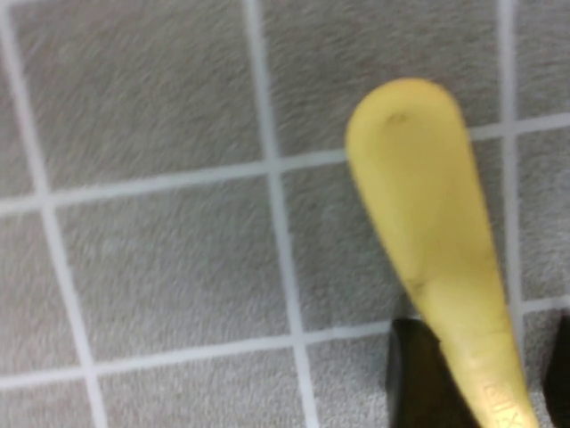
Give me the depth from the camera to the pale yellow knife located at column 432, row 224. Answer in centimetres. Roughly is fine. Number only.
11
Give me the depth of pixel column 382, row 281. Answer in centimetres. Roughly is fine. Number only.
13
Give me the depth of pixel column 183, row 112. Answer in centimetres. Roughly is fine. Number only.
12
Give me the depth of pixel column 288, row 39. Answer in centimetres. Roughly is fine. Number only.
12
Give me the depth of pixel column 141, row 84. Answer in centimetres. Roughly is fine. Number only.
12
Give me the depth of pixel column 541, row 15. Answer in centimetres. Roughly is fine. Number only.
12
